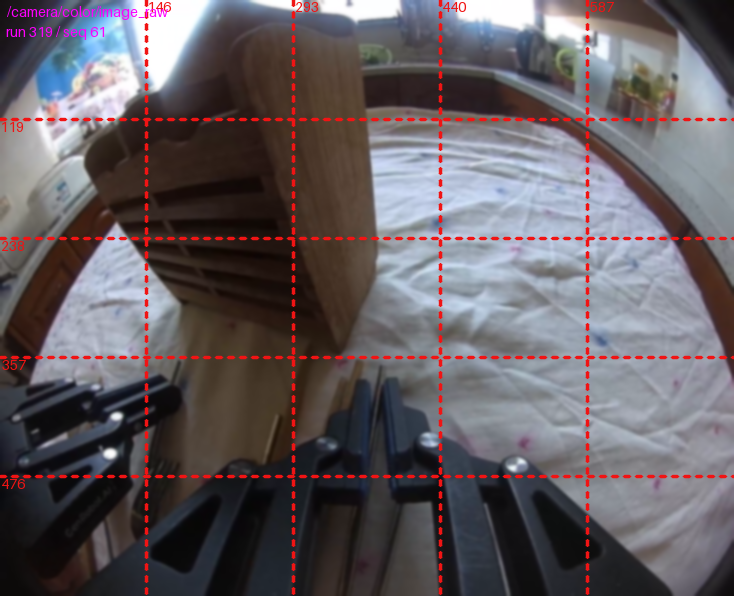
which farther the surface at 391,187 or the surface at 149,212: the surface at 391,187
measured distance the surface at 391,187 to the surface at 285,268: 16.7 cm
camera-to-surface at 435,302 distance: 15.2 cm
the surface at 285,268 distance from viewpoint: 9.8 cm
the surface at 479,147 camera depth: 27.0 cm
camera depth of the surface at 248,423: 12.2 cm
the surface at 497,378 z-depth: 12.3 cm
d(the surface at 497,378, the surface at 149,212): 18.4 cm
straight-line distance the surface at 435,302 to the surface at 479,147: 23.9 cm
